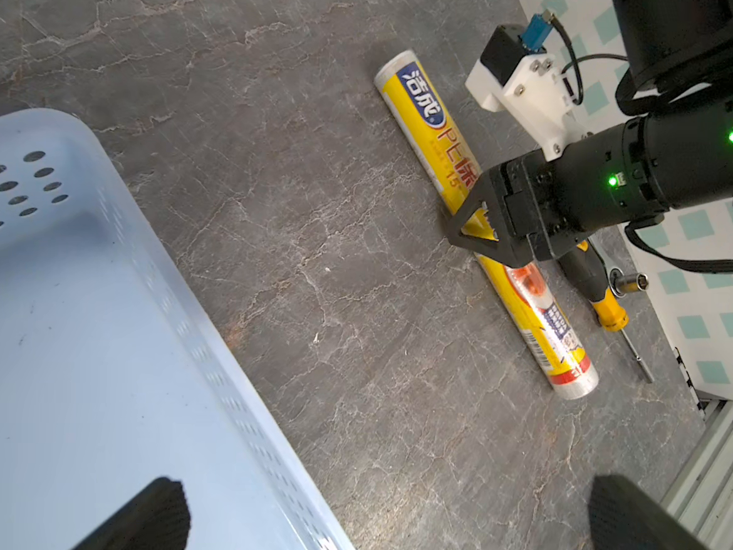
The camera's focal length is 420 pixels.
What's the planar correction from the current tool axis to the lone yellow roll at 425,116 (centimetres)? Format: JSON Use signs: + is right and down.
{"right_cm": 3.7, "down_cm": -3.5}
left or right of the gripper, the yellow-handled screwdriver at 601,298? Format: JSON
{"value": "right"}
Give the depth of the lone yellow roll at 425,116 relative to the camera. Report lengths in centimetres. Format: JSON
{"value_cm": 34.4}
The yellow-handled screwdriver at 601,298: how far in front of the fingers, along the direction the hand points (centimetres)? Format: JSON
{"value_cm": 28.7}
